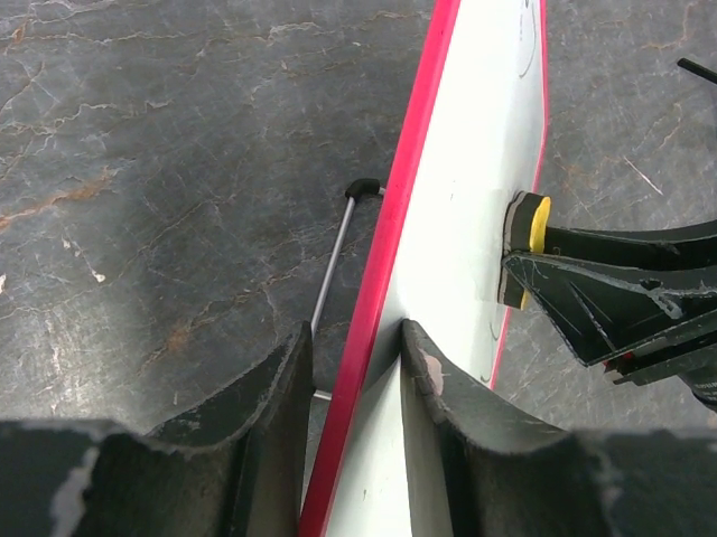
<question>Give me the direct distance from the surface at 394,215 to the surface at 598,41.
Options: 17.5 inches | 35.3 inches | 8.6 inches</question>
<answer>17.5 inches</answer>
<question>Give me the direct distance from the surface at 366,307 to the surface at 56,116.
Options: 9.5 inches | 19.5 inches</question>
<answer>9.5 inches</answer>
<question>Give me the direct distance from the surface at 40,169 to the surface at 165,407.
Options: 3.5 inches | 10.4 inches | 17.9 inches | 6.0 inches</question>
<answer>6.0 inches</answer>
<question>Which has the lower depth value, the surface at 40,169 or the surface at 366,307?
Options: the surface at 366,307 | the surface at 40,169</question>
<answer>the surface at 366,307</answer>
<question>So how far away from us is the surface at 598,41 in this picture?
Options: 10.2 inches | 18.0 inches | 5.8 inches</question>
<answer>18.0 inches</answer>
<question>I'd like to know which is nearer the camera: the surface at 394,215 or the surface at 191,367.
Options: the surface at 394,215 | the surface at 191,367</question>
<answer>the surface at 394,215</answer>
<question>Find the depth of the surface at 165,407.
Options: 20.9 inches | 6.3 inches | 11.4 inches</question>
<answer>11.4 inches</answer>
